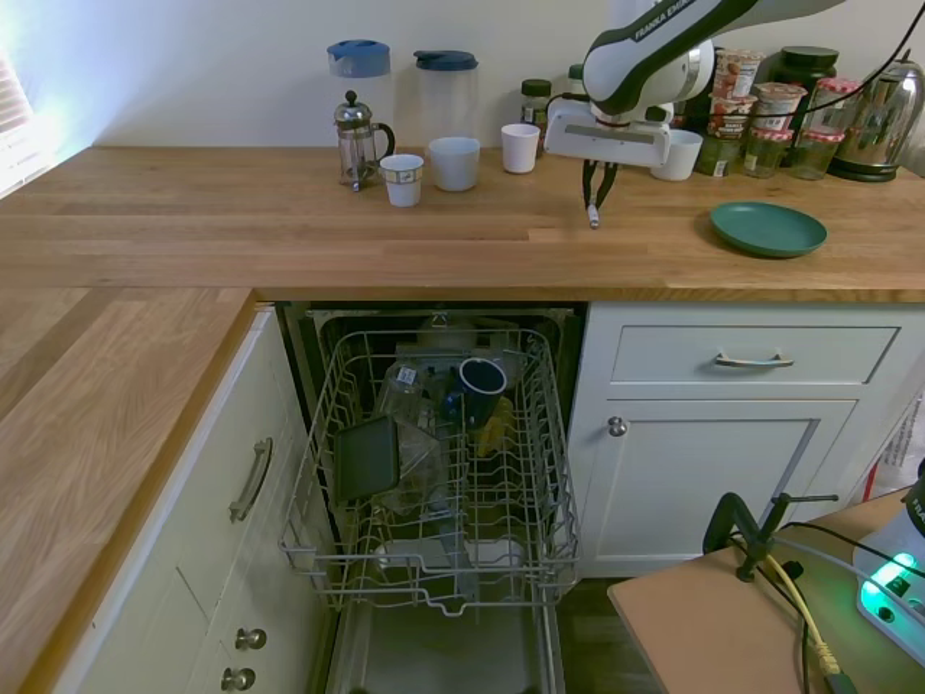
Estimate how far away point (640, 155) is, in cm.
91.4
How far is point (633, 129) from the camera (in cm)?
88.5
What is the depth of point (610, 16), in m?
0.783
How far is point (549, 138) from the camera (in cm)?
92.1
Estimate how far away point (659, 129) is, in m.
0.872
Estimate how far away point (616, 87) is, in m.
0.705
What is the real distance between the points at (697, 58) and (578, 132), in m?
0.218
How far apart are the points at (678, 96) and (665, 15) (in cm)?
14.6
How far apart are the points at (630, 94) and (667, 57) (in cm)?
6.6
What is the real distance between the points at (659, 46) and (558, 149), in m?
0.296
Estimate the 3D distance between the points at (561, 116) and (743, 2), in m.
0.353
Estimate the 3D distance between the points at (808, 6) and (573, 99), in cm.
36.8
